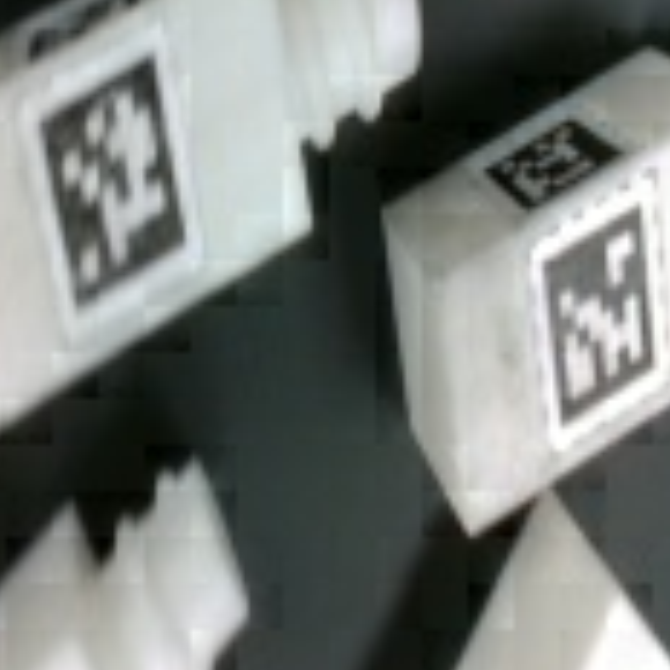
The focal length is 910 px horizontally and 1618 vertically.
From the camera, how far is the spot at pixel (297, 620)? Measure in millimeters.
207 millimeters
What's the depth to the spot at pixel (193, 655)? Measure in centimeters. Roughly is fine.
17 centimeters
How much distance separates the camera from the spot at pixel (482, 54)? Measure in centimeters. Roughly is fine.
19 centimeters
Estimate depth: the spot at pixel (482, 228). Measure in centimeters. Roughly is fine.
18 centimeters
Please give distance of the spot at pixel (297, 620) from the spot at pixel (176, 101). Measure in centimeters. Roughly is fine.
8 centimeters
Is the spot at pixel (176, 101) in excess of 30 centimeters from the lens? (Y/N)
N
